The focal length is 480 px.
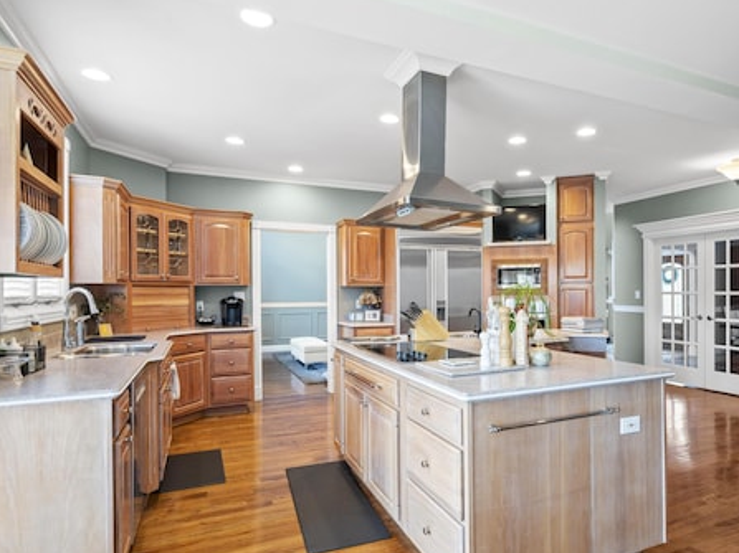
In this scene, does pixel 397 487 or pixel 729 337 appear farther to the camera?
pixel 729 337

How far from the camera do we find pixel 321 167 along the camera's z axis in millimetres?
5607

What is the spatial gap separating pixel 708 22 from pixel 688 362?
497cm

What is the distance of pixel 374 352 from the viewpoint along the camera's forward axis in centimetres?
307

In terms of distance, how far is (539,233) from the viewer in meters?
5.77

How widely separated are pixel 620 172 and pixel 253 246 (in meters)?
4.39

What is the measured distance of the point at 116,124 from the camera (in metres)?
4.39

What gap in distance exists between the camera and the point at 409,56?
2.85 meters

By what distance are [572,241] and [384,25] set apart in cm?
400

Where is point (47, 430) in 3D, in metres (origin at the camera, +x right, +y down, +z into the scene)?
(-1.19, 0.58, 1.95)

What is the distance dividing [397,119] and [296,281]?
631 cm

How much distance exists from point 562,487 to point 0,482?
83.9 inches

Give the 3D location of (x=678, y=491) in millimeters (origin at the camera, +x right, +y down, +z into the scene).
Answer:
(1952, 1357, 2819)

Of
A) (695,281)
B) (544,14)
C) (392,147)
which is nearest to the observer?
(544,14)

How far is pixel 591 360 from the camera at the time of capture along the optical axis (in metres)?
2.49

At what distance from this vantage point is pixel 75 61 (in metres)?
3.23

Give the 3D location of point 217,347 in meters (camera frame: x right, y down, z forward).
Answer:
(-1.54, 0.74, 5.19)

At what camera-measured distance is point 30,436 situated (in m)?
1.93

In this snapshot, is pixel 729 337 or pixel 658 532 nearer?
pixel 658 532

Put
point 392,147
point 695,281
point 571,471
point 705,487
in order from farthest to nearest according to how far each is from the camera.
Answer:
point 695,281
point 392,147
point 705,487
point 571,471

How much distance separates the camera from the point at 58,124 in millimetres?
2651

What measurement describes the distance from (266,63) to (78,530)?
2.62m
